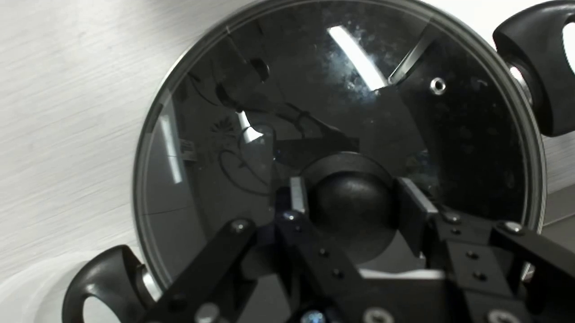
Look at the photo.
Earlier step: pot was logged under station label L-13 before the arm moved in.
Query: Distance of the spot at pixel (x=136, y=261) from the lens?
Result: 225 millimeters
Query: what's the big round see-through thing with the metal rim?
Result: It's a glass lid, sitting on a pot.
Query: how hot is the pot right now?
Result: Can't tell its temperature from a photo.
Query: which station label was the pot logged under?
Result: It was logged under L-13.
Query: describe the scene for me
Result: The wrist camera is looking down at a lidded pot with two black side handles on a pale, lightly streaked surface. The black gripper's jaws are at the lid's central knob, and overhead lights reflect in the glass.
